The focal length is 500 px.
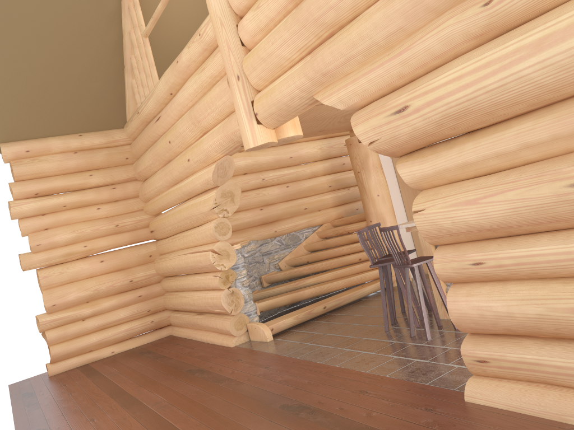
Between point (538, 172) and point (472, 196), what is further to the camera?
point (472, 196)

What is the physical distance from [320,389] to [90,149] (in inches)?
289

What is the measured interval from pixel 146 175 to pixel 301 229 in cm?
328

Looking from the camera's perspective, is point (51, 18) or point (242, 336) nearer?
point (242, 336)

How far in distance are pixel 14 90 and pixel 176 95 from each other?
3.34m

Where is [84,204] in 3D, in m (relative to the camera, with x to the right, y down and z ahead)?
(-3.94, -0.21, 9.70)

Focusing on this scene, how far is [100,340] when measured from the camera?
9.53 m

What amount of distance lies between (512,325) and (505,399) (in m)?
0.55

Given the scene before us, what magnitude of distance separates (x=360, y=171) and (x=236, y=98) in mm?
4113

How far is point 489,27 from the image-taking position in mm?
3166

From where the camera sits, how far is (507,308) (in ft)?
11.0

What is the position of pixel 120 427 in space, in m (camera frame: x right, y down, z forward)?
(-1.75, 2.23, 5.22)

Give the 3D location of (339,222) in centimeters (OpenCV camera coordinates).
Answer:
(109, 16, 1024)

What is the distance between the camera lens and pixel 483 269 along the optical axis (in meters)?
3.49

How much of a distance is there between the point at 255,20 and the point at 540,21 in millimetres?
3273

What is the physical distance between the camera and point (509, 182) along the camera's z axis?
3.20 metres

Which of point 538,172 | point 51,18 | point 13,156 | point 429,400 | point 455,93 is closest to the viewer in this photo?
point 538,172

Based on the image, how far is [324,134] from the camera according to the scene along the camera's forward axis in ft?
29.6

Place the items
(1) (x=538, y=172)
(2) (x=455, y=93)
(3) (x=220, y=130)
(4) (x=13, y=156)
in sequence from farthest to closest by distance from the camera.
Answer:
(4) (x=13, y=156), (3) (x=220, y=130), (2) (x=455, y=93), (1) (x=538, y=172)

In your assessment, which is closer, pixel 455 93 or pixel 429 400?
pixel 455 93

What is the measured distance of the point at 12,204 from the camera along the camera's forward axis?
29.7 feet

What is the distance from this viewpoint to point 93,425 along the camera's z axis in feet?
18.1

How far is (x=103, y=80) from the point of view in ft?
31.6
